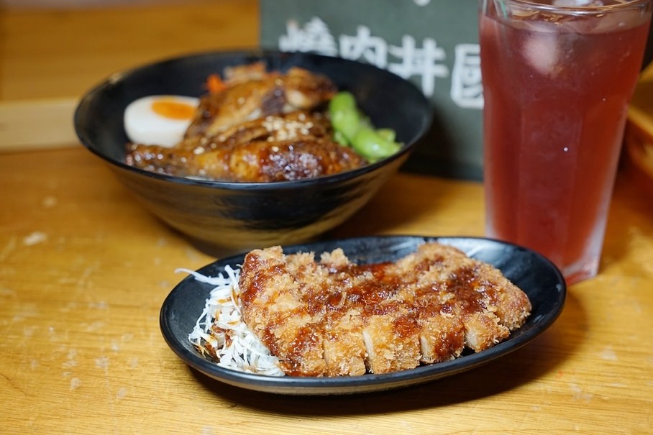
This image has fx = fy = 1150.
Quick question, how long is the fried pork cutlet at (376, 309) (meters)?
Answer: Maybe 0.141 meters.
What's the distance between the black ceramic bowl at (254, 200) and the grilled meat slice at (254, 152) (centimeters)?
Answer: Around 5.1 centimeters.
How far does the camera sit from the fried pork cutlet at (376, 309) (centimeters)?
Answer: Depth: 55.8 centimeters.
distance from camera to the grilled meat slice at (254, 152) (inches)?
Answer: 26.3 inches from the camera.
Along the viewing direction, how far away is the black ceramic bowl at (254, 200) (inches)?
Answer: It's about 24.7 inches away.
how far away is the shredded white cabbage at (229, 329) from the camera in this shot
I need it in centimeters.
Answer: 57.2 centimeters, roughly.
